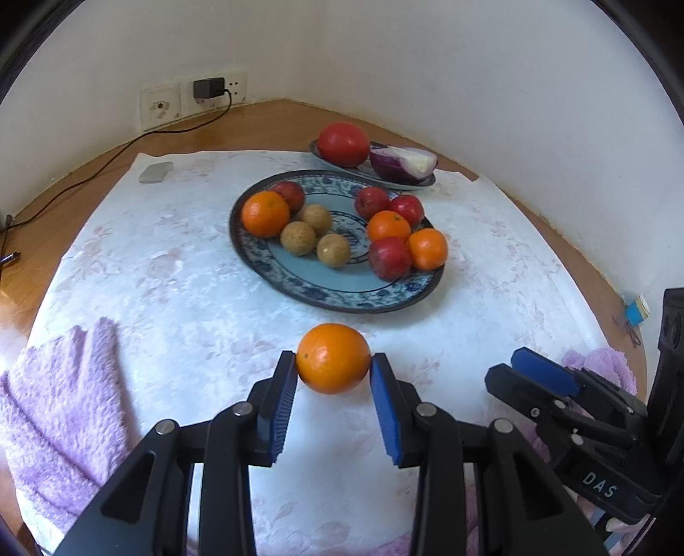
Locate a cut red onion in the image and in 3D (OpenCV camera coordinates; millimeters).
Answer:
[404,165], at (80, -136, 251)

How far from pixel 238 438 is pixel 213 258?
144 mm

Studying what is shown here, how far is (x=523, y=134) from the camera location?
13.66 inches

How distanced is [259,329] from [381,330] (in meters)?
0.077

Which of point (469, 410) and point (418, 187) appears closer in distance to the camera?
point (469, 410)

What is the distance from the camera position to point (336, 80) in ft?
1.603

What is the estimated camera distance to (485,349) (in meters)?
0.174

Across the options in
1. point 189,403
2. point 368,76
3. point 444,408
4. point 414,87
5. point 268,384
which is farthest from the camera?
point 368,76

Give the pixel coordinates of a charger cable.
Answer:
[128, 145]

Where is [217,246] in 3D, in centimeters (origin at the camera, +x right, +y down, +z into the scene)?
(-8.6, -3.5, 18.6)

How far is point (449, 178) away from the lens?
14.44 inches

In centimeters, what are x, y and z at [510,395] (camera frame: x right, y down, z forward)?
(9.8, 5.6, 11.0)

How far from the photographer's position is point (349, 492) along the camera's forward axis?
0.103 meters

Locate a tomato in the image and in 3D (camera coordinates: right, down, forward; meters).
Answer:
(343, 143), at (0.015, -0.173, 0.272)

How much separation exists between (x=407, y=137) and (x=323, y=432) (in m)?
0.602

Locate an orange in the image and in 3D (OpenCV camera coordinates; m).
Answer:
[332,358], at (0.001, 0.027, 0.105)

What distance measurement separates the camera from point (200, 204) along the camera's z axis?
217mm

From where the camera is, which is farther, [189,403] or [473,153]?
[473,153]

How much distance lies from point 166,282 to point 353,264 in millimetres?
138

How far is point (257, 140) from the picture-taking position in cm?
34.8

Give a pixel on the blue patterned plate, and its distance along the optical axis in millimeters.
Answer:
[342, 295], 171 millimeters

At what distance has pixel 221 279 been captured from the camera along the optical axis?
0.168 meters
